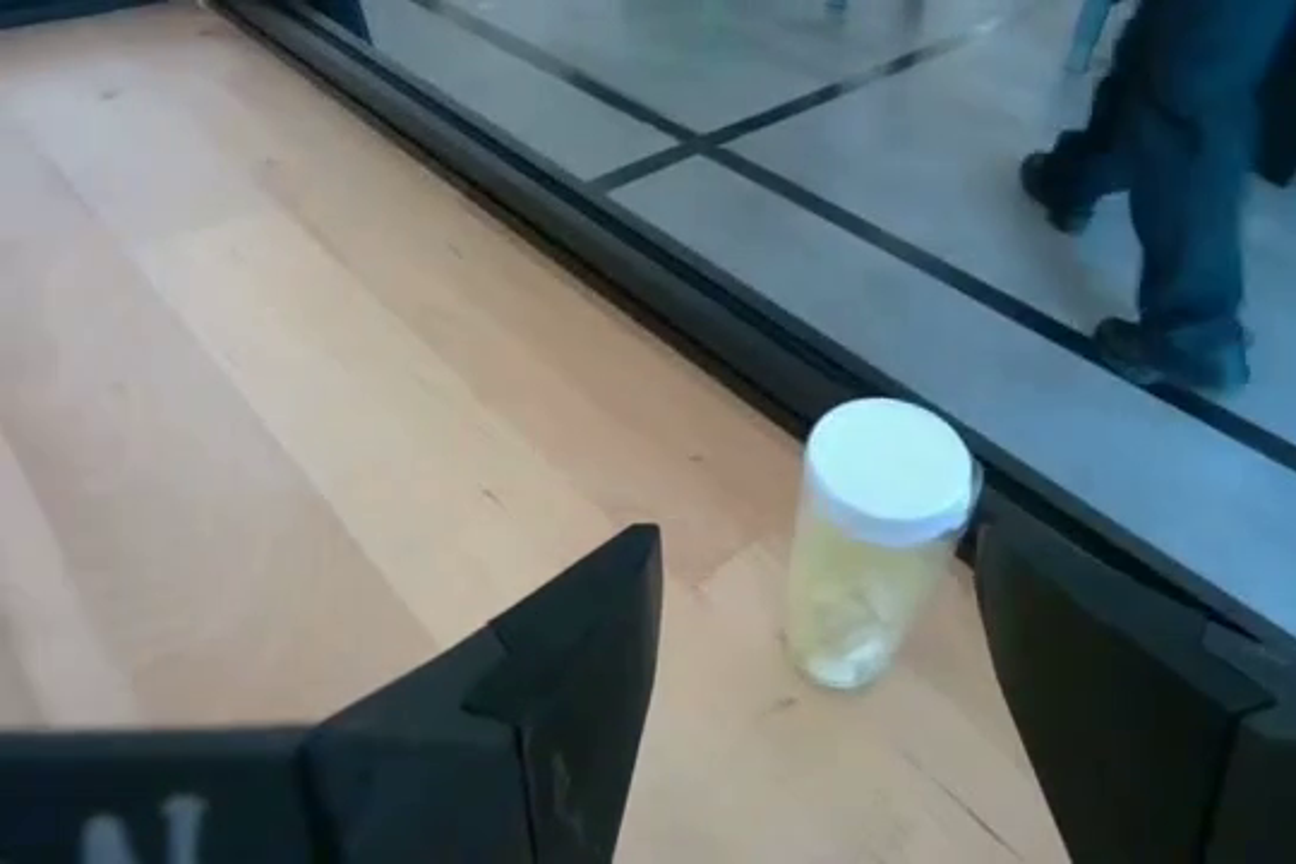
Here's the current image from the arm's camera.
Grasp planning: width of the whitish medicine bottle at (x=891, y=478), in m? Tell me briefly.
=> To grasp the whitish medicine bottle at (x=891, y=478), the gripper must open about 0.026 m.
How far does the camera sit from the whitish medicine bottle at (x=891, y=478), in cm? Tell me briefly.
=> The whitish medicine bottle at (x=891, y=478) has a depth from the camera of 12.4 cm.
